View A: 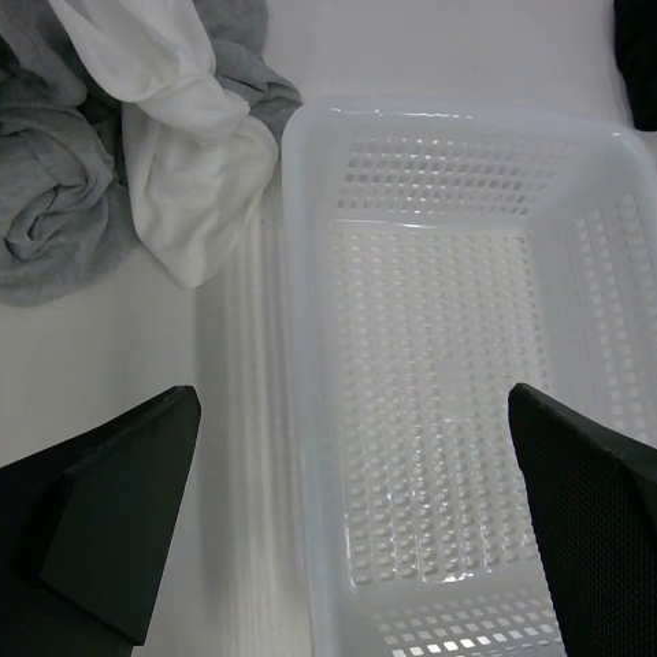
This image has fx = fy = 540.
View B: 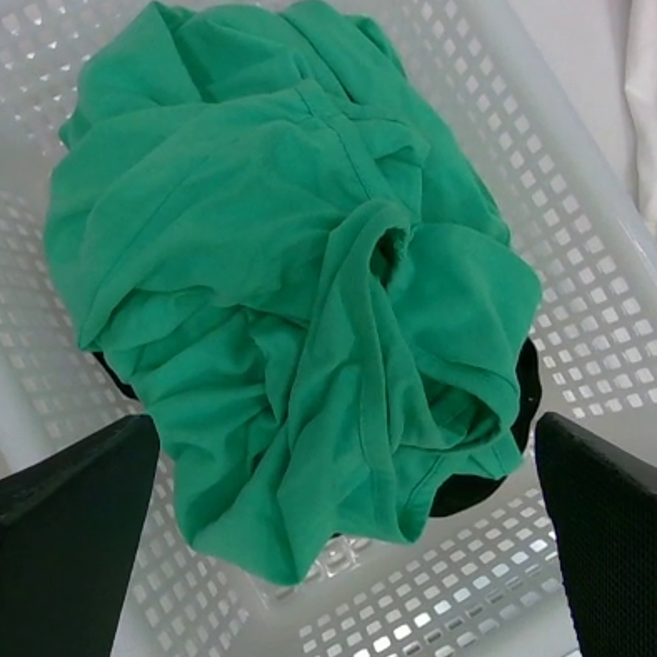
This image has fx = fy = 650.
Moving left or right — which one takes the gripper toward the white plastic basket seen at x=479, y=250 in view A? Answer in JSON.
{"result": "right"}

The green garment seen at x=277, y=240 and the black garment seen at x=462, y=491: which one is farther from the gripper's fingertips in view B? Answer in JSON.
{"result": "black garment"}

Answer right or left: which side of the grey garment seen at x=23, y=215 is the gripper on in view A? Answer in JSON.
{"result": "right"}

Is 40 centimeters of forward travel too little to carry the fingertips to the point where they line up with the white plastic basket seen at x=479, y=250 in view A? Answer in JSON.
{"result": false}

